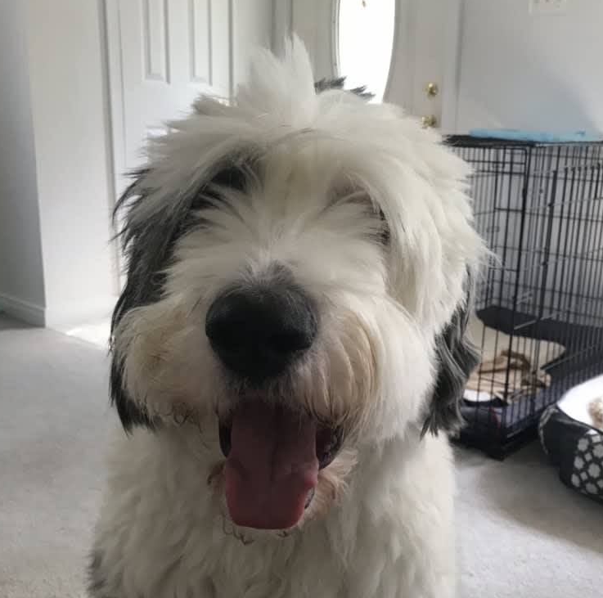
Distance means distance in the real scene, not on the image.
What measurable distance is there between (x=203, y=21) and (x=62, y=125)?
97 centimetres

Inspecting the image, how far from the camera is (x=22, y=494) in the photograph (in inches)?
81.2

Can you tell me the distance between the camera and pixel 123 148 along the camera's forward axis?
12.0ft

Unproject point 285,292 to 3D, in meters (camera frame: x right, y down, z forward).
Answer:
(-0.02, -0.01, 0.78)

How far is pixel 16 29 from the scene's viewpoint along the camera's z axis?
3231 mm

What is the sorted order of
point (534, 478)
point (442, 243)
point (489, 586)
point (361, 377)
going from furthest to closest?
point (534, 478) > point (489, 586) > point (442, 243) > point (361, 377)

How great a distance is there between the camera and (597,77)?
120 inches

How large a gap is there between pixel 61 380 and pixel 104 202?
1113 millimetres

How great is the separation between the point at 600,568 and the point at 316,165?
56.0 inches

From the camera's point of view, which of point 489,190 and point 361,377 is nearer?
point 361,377

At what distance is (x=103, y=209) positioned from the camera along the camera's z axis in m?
3.67

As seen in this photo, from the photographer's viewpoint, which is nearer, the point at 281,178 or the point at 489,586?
the point at 281,178

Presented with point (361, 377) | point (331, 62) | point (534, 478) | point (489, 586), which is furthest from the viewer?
point (331, 62)

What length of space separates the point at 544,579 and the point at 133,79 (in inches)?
114

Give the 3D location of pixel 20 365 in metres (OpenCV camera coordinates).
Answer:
(-1.17, 0.28, 3.05)

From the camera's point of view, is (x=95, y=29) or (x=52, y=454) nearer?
(x=52, y=454)

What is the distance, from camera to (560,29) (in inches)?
122

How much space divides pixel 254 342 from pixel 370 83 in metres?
3.26

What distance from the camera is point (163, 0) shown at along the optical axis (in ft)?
11.9

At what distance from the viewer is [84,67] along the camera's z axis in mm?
3424

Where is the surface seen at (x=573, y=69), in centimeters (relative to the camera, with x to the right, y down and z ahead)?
(116, -98, 311)

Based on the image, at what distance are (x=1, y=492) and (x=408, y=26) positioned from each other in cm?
276

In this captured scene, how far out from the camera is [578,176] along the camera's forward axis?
3.05m
